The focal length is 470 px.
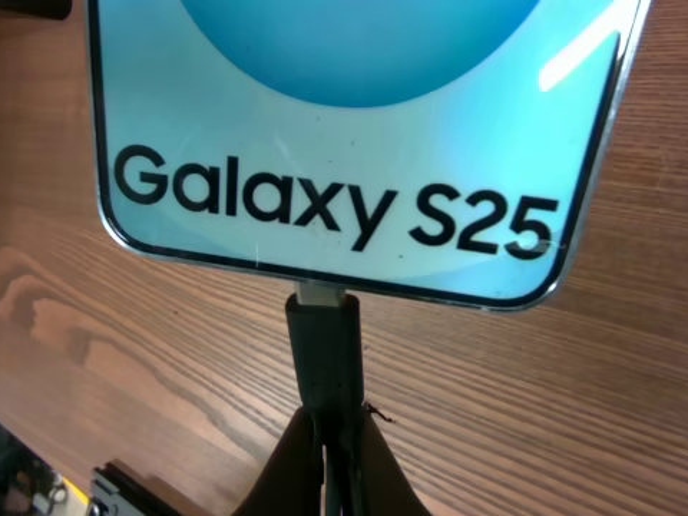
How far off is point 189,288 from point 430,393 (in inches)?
9.32

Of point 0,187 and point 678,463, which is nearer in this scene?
point 678,463

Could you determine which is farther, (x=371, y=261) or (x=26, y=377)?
(x=26, y=377)

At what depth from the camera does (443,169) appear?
61mm

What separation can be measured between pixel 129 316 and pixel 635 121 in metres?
0.451

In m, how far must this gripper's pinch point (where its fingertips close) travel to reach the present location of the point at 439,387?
0.222

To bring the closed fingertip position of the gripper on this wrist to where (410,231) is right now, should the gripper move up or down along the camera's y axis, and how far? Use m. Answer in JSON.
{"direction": "up", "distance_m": 0.038}

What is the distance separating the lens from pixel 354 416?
8.4 centimetres

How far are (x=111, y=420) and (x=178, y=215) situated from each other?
0.502 m

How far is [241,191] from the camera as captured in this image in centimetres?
6.6

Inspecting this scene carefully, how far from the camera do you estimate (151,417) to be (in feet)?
1.474

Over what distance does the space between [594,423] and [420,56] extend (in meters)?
0.264

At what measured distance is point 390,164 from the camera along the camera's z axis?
0.062 meters

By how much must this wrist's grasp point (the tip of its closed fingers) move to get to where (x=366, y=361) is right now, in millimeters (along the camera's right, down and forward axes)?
(18, 39, 234)

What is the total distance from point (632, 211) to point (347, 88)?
0.243 meters

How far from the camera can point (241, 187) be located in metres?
0.065

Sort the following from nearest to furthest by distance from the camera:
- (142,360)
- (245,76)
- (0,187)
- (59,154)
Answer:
(245,76), (142,360), (59,154), (0,187)

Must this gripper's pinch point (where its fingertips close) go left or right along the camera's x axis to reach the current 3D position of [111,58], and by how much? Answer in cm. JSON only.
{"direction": "left", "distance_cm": 2.9}

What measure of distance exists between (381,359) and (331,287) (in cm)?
26.2

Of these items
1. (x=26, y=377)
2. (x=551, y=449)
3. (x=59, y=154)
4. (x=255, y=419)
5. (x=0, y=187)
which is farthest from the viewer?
(x=0, y=187)

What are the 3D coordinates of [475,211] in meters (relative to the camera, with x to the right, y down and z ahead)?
(0.017, -0.006, 0.062)

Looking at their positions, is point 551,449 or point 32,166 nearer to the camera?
point 551,449

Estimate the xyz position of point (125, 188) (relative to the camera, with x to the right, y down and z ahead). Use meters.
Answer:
(-0.032, -0.010, 0.068)

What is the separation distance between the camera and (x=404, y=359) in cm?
31.4

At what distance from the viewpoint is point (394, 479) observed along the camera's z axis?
64mm

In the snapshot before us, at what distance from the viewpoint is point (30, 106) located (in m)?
0.573

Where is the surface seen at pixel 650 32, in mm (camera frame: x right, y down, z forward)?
(161, -119, 246)
